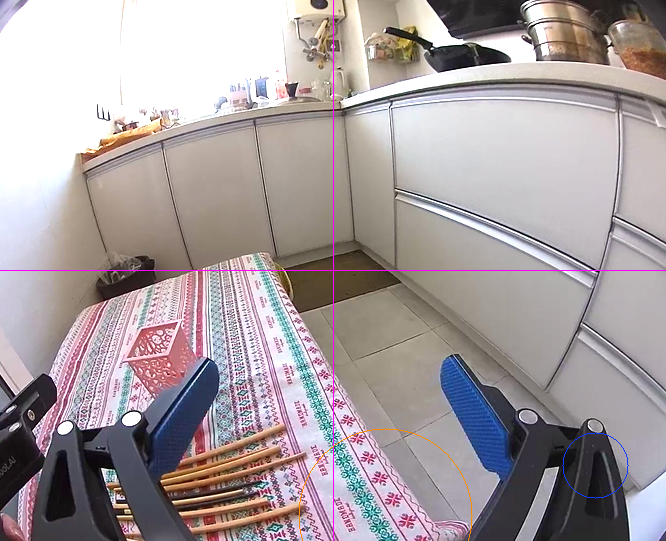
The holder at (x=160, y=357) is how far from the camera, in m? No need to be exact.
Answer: roughly 0.27 m
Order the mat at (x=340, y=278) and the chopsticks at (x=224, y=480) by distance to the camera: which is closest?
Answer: the chopsticks
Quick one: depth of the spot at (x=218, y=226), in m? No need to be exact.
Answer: roughly 1.11 m
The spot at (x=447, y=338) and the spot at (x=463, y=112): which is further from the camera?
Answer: the spot at (x=447, y=338)
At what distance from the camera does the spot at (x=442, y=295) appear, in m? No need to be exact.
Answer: roughly 0.83 m
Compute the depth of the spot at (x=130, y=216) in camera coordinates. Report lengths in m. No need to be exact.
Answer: roughly 0.93 m
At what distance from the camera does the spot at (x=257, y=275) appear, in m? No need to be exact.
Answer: roughly 0.63 m
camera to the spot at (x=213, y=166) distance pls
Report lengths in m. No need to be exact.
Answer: roughly 1.00 m
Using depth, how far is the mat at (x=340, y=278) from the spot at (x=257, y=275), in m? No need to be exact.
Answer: roughly 0.62 m
